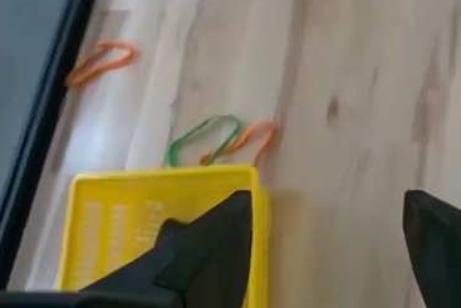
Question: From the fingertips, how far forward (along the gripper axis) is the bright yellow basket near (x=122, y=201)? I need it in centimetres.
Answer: About 19.6 centimetres.

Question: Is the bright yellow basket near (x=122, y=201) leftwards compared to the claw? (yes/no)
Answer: Yes.

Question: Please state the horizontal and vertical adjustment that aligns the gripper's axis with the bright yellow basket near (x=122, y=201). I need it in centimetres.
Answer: 15.0 centimetres left, 10.8 centimetres down.

